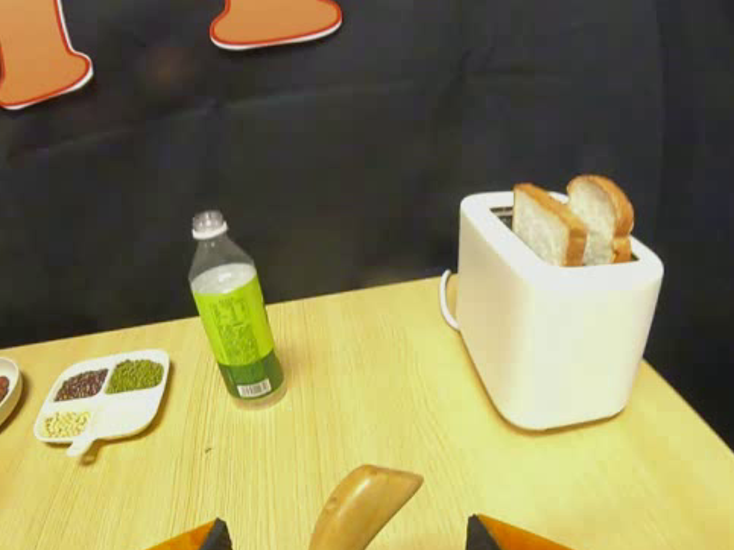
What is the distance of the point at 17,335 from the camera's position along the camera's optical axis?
25.62 inches

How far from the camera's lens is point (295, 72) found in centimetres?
55.2

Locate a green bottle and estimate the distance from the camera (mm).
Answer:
[234, 309], 403 mm

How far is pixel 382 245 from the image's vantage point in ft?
2.230

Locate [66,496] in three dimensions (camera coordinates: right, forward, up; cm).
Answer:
(-27.6, 34.1, -22.5)

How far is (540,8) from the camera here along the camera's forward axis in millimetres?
545

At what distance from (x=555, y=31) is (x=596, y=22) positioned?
3.00 inches

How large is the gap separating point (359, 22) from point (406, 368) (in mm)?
470

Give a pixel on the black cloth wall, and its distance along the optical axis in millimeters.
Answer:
(584, 60), 586 millimeters

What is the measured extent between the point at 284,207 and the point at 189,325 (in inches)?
8.83

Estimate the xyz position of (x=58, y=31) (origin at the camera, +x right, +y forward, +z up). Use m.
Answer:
(-0.385, 0.456, 0.368)

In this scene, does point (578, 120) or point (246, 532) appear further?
point (578, 120)

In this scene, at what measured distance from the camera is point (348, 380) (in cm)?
47.9

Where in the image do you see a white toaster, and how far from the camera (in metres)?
(553, 325), 0.316 metres

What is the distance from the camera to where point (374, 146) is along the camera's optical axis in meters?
0.613

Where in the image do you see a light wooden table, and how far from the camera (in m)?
(401, 455), 0.371 m

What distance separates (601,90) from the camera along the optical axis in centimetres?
60.9

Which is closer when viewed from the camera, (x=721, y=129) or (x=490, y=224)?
(x=490, y=224)

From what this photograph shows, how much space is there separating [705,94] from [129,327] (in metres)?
0.952

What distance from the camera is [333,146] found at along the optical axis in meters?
0.605

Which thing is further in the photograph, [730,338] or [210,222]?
[730,338]
